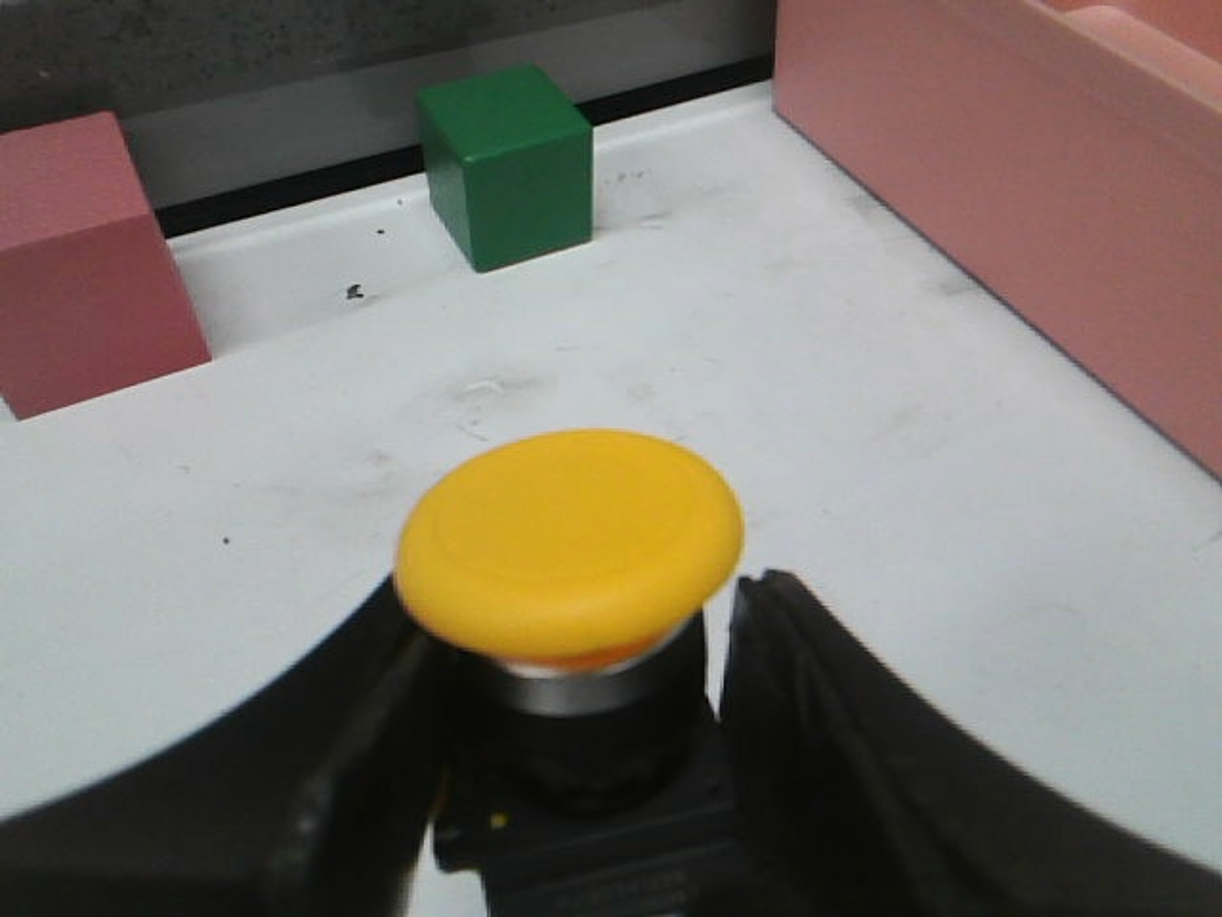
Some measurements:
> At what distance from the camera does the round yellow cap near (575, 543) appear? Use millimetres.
98 mm
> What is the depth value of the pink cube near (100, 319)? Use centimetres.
28.4 cm
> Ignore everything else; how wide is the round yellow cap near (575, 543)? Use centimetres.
3.6 cm
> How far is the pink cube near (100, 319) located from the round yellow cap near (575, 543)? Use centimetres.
24.2 cm
